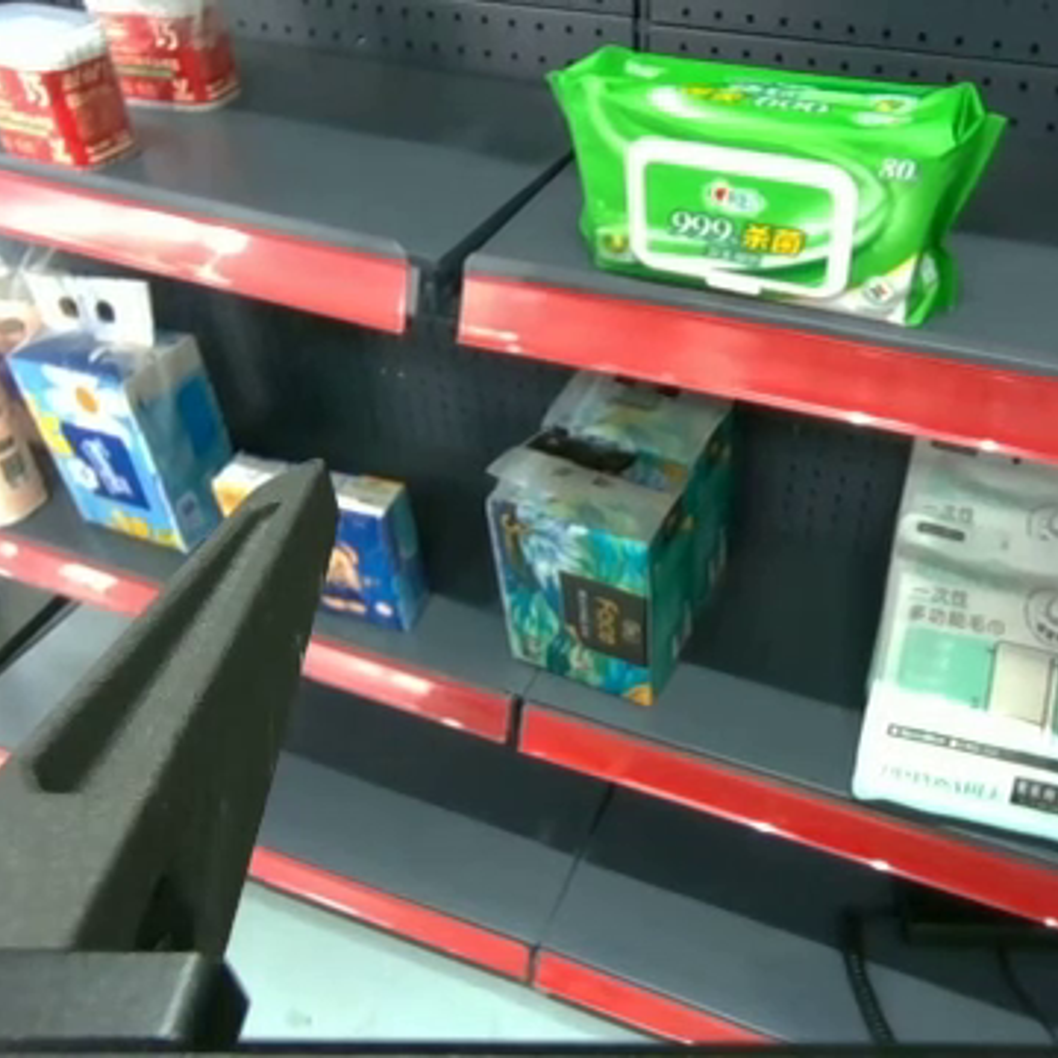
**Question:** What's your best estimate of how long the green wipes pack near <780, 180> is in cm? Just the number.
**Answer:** 18.6

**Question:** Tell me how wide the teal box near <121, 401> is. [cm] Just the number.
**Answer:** 14.9

